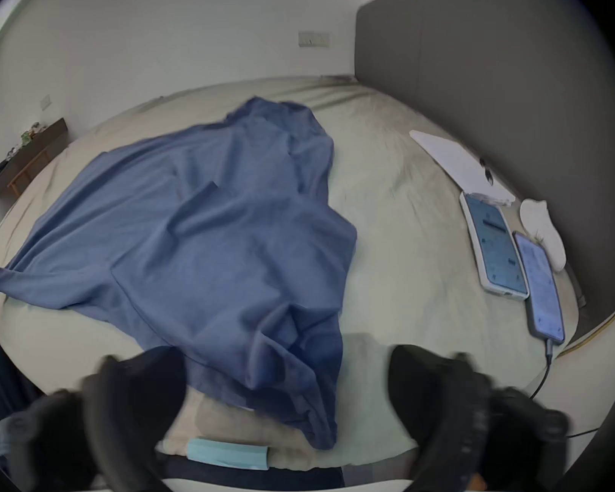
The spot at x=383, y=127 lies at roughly 40.0 cm from the camera.
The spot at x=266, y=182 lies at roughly 24.7 cm from the camera.
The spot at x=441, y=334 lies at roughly 14.2 cm from the camera.
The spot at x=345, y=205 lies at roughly 22.8 cm from the camera.
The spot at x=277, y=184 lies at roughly 24.3 cm from the camera.
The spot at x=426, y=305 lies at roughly 15.7 cm from the camera.
